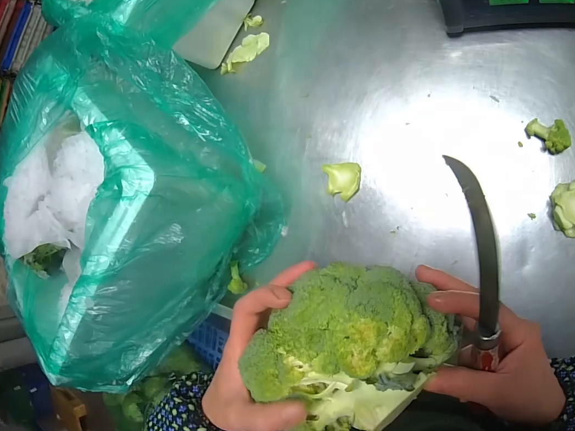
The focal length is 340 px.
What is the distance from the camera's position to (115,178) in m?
0.34

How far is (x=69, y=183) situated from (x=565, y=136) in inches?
25.64

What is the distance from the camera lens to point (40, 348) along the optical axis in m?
0.40

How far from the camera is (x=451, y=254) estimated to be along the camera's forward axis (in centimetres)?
39.3

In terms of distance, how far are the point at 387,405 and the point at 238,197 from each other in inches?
13.61

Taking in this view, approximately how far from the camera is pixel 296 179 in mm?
502

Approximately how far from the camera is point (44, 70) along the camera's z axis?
0.47 m

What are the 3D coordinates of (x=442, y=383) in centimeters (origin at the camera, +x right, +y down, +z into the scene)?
(9.6, 10.2, 17.2)

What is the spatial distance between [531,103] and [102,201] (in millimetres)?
545

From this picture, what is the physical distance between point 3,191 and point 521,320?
82.0 centimetres

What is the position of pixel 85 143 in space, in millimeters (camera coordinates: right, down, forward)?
(-273, -101, 389)

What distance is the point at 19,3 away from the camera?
161.9cm

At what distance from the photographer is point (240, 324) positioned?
22.6 cm

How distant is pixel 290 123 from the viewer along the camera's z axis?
512mm

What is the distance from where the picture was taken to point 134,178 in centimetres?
32.9

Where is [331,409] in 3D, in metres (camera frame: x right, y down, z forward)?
(0.029, 0.128, 0.195)

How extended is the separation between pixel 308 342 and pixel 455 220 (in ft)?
1.00
